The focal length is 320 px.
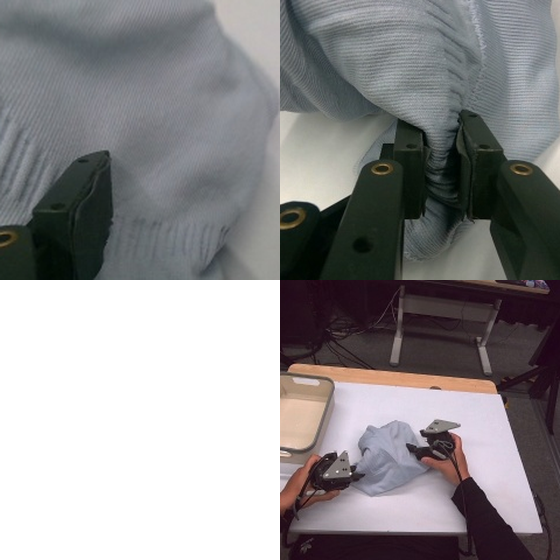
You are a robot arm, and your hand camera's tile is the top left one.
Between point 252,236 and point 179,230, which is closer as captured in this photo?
point 179,230

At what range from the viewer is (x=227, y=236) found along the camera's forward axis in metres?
0.116

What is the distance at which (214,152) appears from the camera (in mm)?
130

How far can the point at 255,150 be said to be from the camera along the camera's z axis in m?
0.137

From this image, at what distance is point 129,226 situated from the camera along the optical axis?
10.8 centimetres

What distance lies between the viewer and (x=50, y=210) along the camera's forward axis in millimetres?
71

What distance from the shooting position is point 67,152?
0.129 m

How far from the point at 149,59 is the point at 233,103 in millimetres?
47

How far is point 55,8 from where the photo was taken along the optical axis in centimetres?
15.2

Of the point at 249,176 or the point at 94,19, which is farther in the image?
the point at 94,19

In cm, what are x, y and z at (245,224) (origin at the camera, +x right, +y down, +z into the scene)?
(4.3, 3.4, 12.5)

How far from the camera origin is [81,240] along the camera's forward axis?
0.244ft

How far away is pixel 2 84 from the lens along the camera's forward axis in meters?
0.136

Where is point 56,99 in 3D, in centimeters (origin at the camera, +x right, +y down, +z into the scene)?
(-3.4, -1.7, 14.0)

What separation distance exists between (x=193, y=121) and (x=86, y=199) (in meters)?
0.081

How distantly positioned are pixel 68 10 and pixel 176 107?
0.065m

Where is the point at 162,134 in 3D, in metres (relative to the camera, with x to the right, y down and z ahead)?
(0.010, -0.002, 0.138)

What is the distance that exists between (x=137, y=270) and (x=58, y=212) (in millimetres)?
39

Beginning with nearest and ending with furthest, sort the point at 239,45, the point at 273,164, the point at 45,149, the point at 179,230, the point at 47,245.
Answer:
the point at 47,245 → the point at 179,230 → the point at 45,149 → the point at 273,164 → the point at 239,45

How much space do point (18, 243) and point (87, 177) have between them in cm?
2.5

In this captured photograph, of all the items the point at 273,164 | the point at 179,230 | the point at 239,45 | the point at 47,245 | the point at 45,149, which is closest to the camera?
the point at 47,245

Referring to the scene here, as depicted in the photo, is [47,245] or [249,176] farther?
[249,176]

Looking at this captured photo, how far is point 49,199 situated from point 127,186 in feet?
0.159
